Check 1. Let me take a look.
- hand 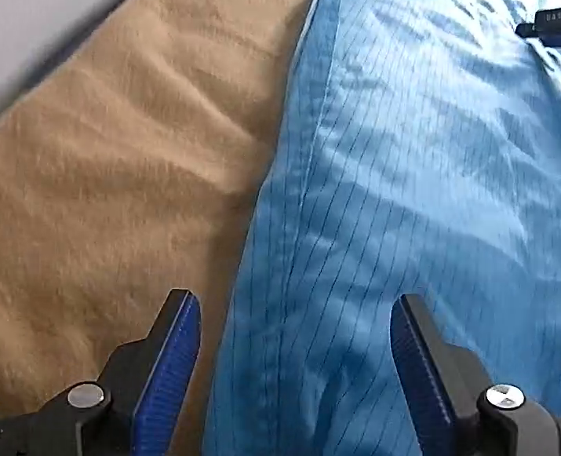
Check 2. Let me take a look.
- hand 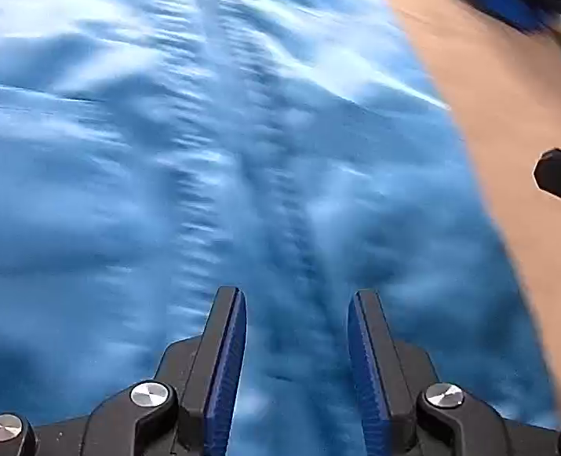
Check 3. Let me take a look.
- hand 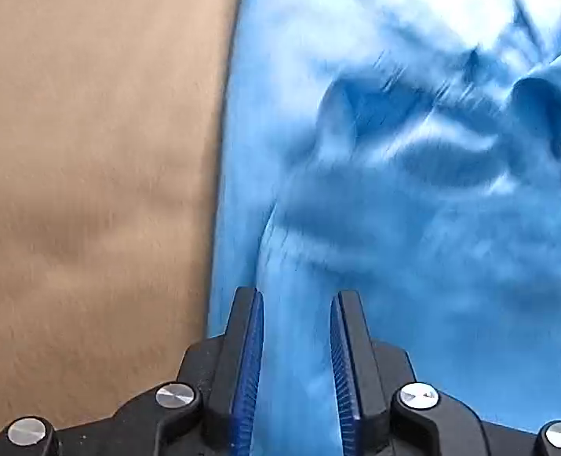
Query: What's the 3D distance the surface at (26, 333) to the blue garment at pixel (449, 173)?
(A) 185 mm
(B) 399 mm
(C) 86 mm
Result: (A)
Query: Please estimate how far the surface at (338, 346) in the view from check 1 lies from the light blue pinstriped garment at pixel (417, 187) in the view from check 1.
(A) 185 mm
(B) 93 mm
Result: (B)
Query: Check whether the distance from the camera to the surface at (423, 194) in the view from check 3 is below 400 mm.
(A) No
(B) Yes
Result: (B)
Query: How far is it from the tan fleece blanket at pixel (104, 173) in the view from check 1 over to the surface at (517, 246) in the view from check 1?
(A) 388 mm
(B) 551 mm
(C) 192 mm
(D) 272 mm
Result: (C)
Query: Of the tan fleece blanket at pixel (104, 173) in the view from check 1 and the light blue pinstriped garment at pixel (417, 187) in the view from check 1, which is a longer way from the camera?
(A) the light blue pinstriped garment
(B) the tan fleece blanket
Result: (A)
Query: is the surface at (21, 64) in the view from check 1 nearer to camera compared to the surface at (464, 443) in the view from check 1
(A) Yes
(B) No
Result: (B)
